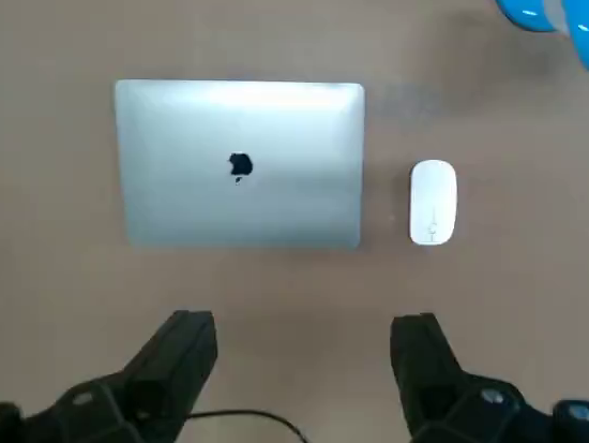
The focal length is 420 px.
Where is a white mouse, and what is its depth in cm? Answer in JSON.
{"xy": [433, 203], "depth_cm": 53.3}
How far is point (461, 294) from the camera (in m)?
0.570
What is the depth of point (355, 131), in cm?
51.8
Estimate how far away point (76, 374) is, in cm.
57.7
